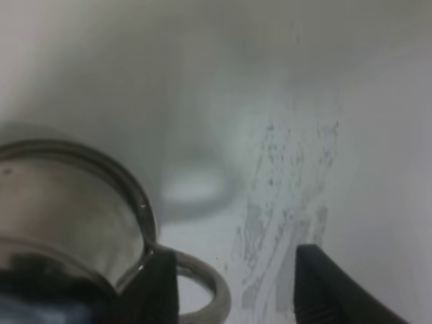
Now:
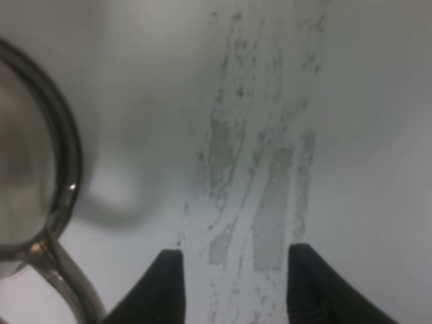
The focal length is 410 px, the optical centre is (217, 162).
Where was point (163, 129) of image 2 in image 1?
[211, 212]
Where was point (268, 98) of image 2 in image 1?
[291, 185]
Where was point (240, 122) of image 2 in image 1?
[269, 204]
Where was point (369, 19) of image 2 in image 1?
[374, 122]
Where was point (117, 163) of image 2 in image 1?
[175, 238]
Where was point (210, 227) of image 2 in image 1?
[244, 281]
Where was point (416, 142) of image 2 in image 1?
[405, 212]
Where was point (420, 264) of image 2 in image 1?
[403, 302]
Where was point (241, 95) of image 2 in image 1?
[271, 184]
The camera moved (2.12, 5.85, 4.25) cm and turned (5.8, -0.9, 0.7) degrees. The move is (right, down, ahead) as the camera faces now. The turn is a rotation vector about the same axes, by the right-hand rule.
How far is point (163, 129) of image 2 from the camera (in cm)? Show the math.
In image 1: (211, 212)
Lens distortion: small
Corrected for the turn = (211, 212) rotated by (-5.8, 0.9, -0.7) degrees = (218, 255)
Shift in y = 255 - 129 = 126 px
Pixels from centre = 255 - 162 = 93 px
Depth = (focal length * move down - pixels from centre * move ahead) / shift = (410 * 5.85 - 93 * 4.25) / 126 = (2398.5 - 395.25) / 126 = 2003.25 / 126 = 15.9 cm
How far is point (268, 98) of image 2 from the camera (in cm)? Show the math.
In image 1: (291, 185)
Lens distortion: small
Corrected for the turn = (291, 185) rotated by (-5.8, 0.9, -0.7) degrees = (299, 226)
Shift in y = 226 - 98 = 128 px
Pixels from centre = 226 - 162 = 64 px
Depth = (focal length * move down - pixels from centre * move ahead) / shift = (410 * 5.85 - 64 * 4.25) / 128 = (2398.5 - 272) / 128 = 2126.5 / 128 = 16.6 cm
